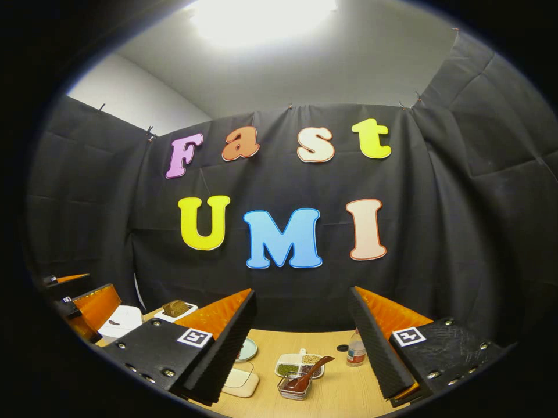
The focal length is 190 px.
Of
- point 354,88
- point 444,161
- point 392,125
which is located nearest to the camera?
point 444,161

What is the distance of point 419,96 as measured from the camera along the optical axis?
676 mm

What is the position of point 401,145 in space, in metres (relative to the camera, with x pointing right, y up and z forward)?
(0.631, 0.391, 0.777)

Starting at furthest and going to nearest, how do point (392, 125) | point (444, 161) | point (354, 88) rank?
1. point (354, 88)
2. point (392, 125)
3. point (444, 161)

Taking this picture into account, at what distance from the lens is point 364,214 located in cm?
78.0

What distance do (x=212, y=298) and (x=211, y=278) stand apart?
127 mm

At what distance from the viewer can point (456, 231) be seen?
508 millimetres

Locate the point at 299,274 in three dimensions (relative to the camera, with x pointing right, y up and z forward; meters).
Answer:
(0.088, -0.338, 0.800)

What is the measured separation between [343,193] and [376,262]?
398 millimetres

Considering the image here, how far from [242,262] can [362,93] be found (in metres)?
2.501

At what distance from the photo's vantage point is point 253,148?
0.940 metres

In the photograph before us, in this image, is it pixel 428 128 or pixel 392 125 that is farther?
pixel 392 125

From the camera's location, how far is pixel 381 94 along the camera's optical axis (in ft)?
5.638

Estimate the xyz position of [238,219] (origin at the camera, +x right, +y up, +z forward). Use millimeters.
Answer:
(-200, -58, 893)

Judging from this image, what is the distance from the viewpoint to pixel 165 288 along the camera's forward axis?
34.55 inches

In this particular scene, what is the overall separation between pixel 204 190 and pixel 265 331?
2.808 feet

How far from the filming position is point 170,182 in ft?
3.200

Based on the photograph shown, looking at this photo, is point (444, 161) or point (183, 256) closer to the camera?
point (444, 161)

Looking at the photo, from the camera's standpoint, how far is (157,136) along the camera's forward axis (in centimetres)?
101.4

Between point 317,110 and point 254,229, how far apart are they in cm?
84.1

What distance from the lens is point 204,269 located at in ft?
2.881

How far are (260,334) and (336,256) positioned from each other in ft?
1.798

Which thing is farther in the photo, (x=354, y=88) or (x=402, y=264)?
(x=354, y=88)
